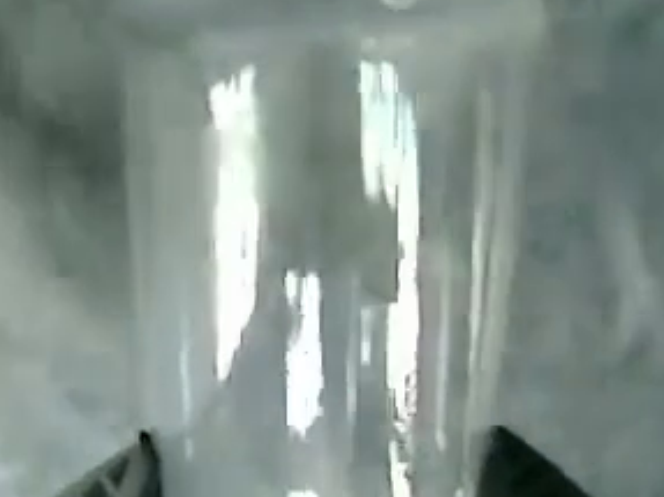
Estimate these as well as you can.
The vector from the point at (x=70, y=137) to the uncapped bottle @ (x=329, y=260) has a length of 1.4 in.
Relative to the camera, the uncapped bottle @ (x=329, y=260) sits at a depth of 5.3 in.
The direct distance between the point at (x=156, y=313) and the point at (x=382, y=158) works out to 1.4 in.
The z-distance from the camera to the point at (x=480, y=253) is 5.4 in.
The estimated depth of the point at (x=600, y=458) from the camera is 5.9 in.
Looking through the camera, the point at (x=565, y=158) is about 5.2 in away.
In camera coordinates, the point at (x=70, y=137) has a depth of 5.0 in.
